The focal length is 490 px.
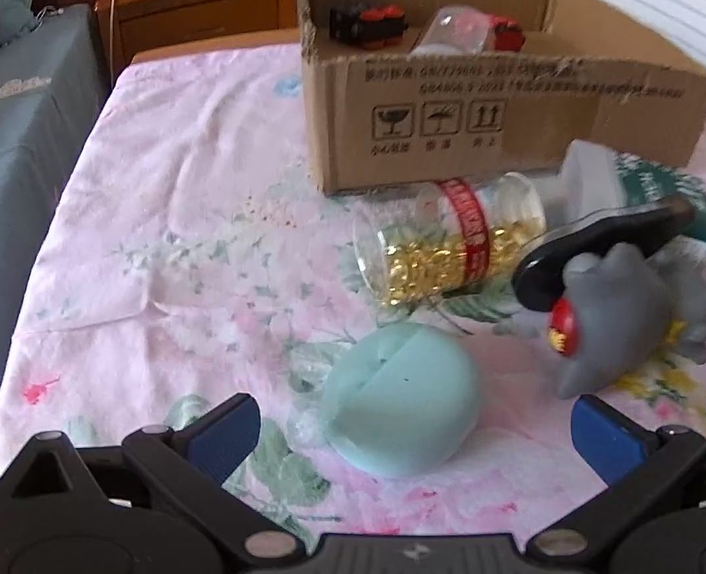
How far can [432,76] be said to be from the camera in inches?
8.23

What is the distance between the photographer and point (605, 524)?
5.8cm

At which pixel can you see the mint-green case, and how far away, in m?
(405, 401), 0.152 m

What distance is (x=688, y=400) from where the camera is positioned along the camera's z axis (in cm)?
16.7

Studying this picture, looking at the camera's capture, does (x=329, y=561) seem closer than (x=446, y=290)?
Yes

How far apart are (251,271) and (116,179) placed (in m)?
0.129

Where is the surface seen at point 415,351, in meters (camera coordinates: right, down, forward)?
(0.021, 0.022, 0.165)

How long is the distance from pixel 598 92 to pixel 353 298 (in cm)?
16.8

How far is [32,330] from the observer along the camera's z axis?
199 mm

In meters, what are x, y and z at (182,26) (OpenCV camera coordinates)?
(-0.400, -0.578, 0.956)

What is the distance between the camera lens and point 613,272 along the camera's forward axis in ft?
0.489

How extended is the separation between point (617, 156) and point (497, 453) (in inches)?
6.20

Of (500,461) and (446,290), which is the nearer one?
(500,461)

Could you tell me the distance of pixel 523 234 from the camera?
0.622 ft

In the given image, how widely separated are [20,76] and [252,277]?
762 millimetres

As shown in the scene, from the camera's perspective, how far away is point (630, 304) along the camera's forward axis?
0.149 m

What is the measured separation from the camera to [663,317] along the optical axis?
0.504 feet

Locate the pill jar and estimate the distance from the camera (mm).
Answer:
(455, 247), 182 mm

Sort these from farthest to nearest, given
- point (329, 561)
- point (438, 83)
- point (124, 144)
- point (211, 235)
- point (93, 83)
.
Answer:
point (93, 83) → point (124, 144) → point (211, 235) → point (438, 83) → point (329, 561)
